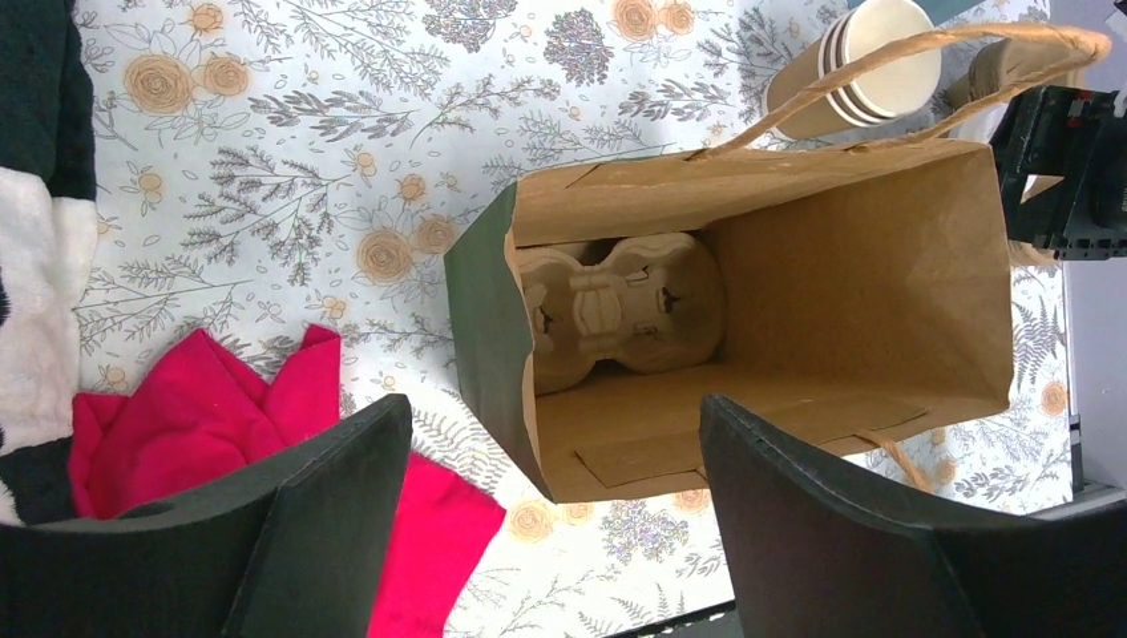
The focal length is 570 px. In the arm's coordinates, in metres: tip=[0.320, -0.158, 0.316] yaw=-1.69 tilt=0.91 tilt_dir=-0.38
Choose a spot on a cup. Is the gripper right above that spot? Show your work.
Cup: at (889, 92)
Spot straight below the gripper: (523, 382)
Offset right in the picture: about 0.308 m
Offset up in the picture: about 0.187 m
Picture right, in the arm's axes = (cos(yaw), sin(yaw)) = (cos(-1.69), sin(-1.69)) = (-0.119, -0.993)
Picture up, in the arm's axes = (-sin(yaw), cos(yaw)) = (0.993, -0.119)
Move = offset right * picture right + offset up * picture up = 0.308 * (-0.119, -0.993) + 0.187 * (0.993, -0.119) = (0.149, -0.328) m
Goal = tip + move = (0.320, -0.158) + (0.149, -0.328) = (0.469, -0.486) m
Length of the move = sqrt(0.149^2 + (-0.328)^2) = 0.360 m
Lined up (within 0.02 m)? 0.360 >= 0.02, so no
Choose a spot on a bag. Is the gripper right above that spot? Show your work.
Bag: at (851, 233)
Spot straight below the gripper: (523, 382)
Offset right in the picture: about 0.201 m
Offset up in the picture: about 0.068 m
Picture right, in the arm's axes = (cos(yaw), sin(yaw)) = (cos(-1.69), sin(-1.69)) = (-0.119, -0.993)
Picture up, in the arm's axes = (-sin(yaw), cos(yaw)) = (0.993, -0.119)
Move = offset right * picture right + offset up * picture up = 0.201 * (-0.119, -0.993) + 0.068 * (0.993, -0.119) = (0.044, -0.208) m
Goal = tip + move = (0.320, -0.158) + (0.044, -0.208) = (0.364, -0.366) m
Length of the move = sqrt(0.044^2 + (-0.208)^2) = 0.213 m
Lined up (within 0.02 m)? 0.213 >= 0.02, so no
